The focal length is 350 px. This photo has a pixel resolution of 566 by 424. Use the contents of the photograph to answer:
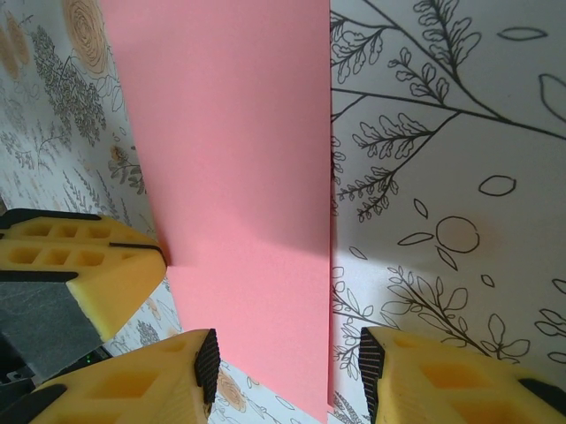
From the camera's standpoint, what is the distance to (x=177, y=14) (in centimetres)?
10.8

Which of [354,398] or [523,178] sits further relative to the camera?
[354,398]

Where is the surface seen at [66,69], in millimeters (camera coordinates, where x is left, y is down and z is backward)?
(117, -76, -183)

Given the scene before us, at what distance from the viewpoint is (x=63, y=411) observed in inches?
2.18

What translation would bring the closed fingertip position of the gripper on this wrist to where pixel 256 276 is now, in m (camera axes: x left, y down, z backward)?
(0.013, -0.011, -0.039)

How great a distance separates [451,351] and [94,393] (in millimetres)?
71

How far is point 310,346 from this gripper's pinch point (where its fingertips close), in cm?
3.6

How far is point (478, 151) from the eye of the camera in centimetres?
6.6

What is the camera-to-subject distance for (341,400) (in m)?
0.13

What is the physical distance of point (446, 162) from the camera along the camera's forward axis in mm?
71

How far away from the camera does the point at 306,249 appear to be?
0.11 metres

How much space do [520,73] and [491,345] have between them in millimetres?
59

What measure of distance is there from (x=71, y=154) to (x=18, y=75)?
0.255ft

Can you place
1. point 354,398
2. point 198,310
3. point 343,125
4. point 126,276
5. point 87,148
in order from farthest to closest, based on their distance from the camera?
1. point 87,148
2. point 198,310
3. point 126,276
4. point 354,398
5. point 343,125

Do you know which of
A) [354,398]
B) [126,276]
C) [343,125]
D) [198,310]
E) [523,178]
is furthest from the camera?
[198,310]

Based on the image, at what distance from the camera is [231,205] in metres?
0.13

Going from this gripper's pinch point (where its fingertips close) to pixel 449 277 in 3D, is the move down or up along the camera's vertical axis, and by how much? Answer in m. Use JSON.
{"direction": "up", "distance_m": 0.020}

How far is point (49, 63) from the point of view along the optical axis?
0.647 ft

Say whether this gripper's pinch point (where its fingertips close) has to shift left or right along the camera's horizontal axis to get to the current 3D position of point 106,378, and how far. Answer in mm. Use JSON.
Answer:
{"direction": "left", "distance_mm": 36}

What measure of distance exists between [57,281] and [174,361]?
83 mm

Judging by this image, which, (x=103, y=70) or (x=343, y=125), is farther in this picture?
(x=103, y=70)

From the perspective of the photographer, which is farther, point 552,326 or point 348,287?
point 348,287

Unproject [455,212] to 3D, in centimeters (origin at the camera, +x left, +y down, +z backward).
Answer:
(-3.6, 0.0, -7.4)

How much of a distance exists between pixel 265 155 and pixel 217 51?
0.03 meters

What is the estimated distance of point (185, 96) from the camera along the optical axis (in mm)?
121

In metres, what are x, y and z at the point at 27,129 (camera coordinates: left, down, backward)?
(0.212, -0.068, -0.281)

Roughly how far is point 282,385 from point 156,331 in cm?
13.8
